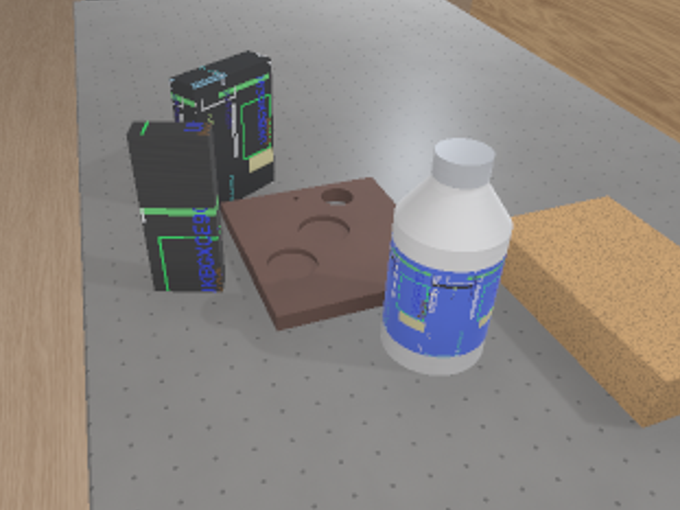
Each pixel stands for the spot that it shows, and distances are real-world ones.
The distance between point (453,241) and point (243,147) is 23.7 centimeters.
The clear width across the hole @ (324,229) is 3.8 centimeters.
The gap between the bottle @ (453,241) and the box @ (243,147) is 17.5 centimeters.
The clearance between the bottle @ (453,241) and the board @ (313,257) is 0.7 centimeters.
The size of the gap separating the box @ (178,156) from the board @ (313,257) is 1.6 centimeters.
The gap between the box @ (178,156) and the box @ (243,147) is 7.4 centimeters.
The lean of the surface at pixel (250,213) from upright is 90 degrees.
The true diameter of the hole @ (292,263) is 3.5 centimeters.
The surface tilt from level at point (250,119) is 90 degrees.
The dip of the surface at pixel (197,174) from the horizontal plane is 90 degrees.
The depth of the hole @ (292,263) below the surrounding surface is 0.5 centimeters.
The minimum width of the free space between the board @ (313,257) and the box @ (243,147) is 0.6 centimeters.
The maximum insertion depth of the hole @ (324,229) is 0.5 centimeters.
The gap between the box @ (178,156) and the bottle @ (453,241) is 11.0 centimeters.
